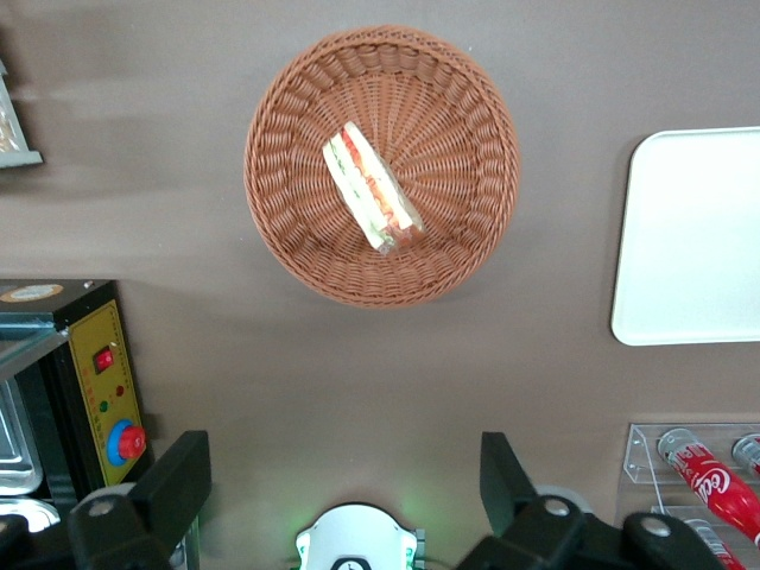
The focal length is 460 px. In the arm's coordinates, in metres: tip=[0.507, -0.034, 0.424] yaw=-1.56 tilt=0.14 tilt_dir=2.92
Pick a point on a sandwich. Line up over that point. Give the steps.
Sandwich: pixel (372, 188)
Spot straight below the gripper: (381, 232)
Gap right in the image ≈ -0.006 m
Gap up in the image ≈ 0.061 m
Image right, in the arm's axes = (cos(yaw), sin(yaw)) = (cos(-1.56), sin(-1.56)) = (0.011, -1.000)
Image up, in the arm's axes = (-sin(yaw), cos(yaw)) = (1.000, 0.011)
Move = gap right × image right + gap up × image up = -0.006 × (0.011, -1.000) + 0.061 × (1.000, 0.011) = (0.061, 0.007) m
Goal = tip + move = (0.507, -0.034) + (0.061, 0.007) = (0.568, -0.027) m
Distance to move = √(0.061² + 0.007²) = 0.061 m
Lined up before moving (within 0.02 m)? 0.061 ≥ 0.02, so no
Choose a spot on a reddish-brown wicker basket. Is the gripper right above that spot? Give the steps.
Reddish-brown wicker basket: pixel (285, 239)
Spot straight below the gripper: (381, 232)
Gap right in the image ≈ -0.110 m
Gap up in the image ≈ 0.000 m
Image right, in the arm's axes = (cos(yaw), sin(yaw)) = (cos(-1.56), sin(-1.56)) = (0.011, -1.000)
Image up, in the arm's axes = (-sin(yaw), cos(yaw)) = (1.000, 0.011)
Move = gap right × image right + gap up × image up = -0.110 × (0.011, -1.000) + 0.000 × (1.000, 0.011) = (-0.001, 0.110) m
Goal = tip + move = (0.507, -0.034) + (-0.001, 0.110) = (0.506, 0.076) m
Distance to move = √((-0.001)² + 0.110²) = 0.110 m
Lined up (within 0.02 m)? 0.110 ≥ 0.02, so no
